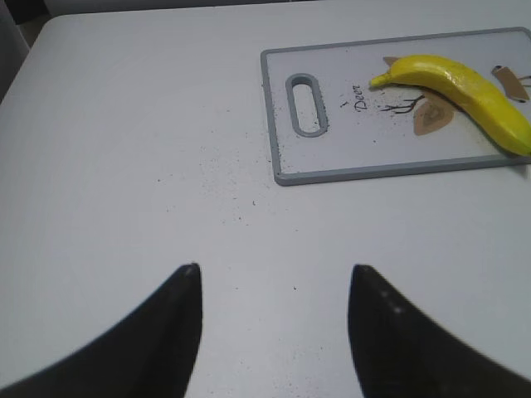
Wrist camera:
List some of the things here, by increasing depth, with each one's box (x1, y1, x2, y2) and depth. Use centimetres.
1. yellow banana: [370, 55, 531, 156], 43.1 cm
2. gray cutting board: [261, 27, 531, 185], 44.4 cm

